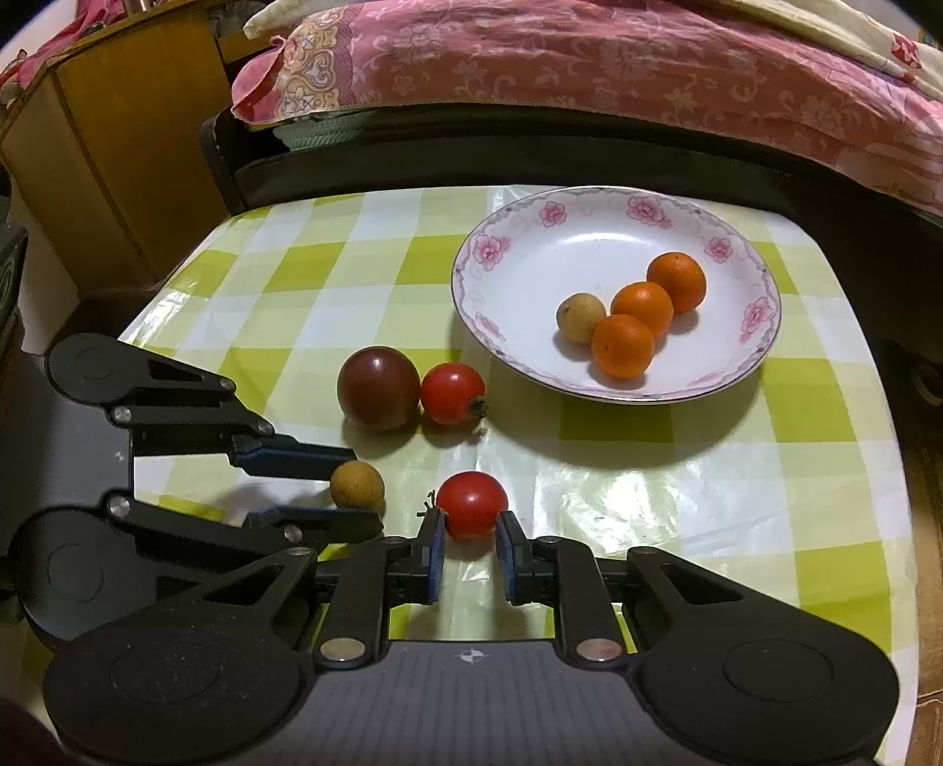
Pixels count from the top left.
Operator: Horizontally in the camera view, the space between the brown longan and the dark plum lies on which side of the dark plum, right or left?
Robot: Right.
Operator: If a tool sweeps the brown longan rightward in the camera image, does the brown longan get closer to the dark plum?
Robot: No.
